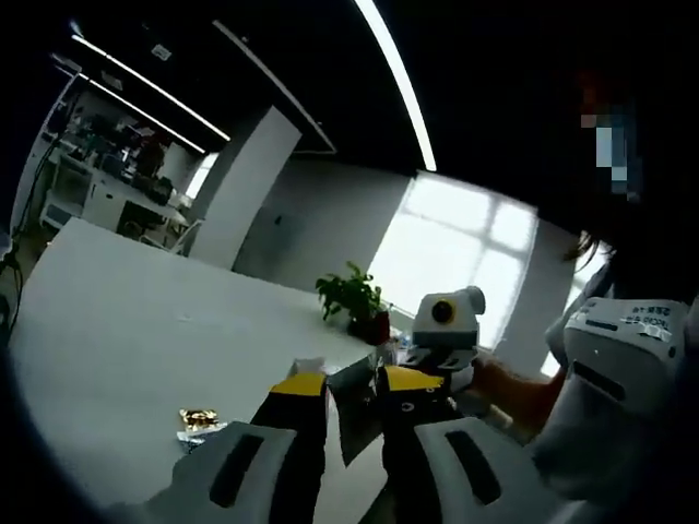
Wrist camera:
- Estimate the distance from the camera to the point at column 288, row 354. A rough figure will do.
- 0.6 metres
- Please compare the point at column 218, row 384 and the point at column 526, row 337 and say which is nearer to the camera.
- the point at column 218, row 384
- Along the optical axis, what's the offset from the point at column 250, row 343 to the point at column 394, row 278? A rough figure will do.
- 2.1 metres
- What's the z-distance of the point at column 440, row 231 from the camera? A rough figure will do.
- 2.6 metres
